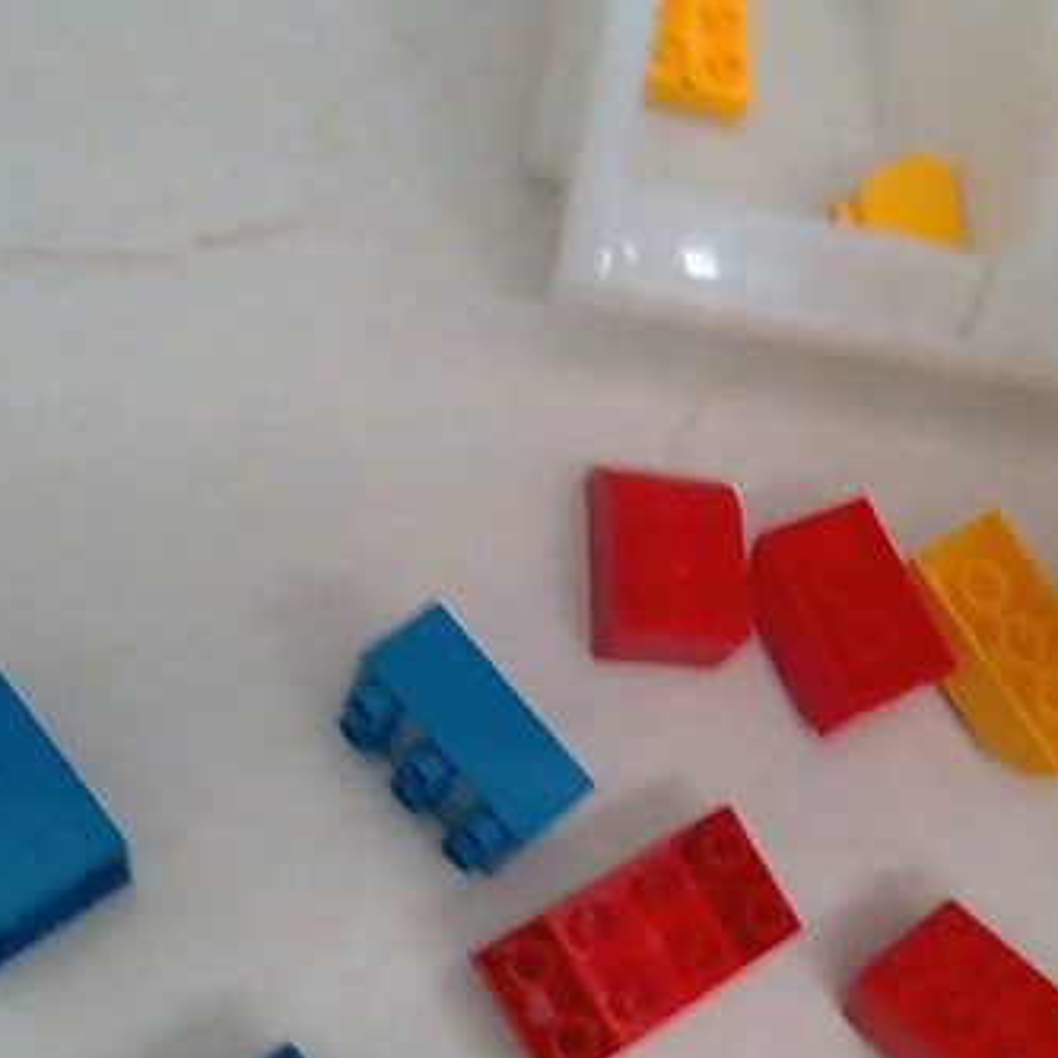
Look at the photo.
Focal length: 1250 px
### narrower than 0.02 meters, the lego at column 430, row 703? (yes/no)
No.

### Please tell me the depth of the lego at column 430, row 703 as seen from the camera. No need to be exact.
Depth: 23 centimeters.

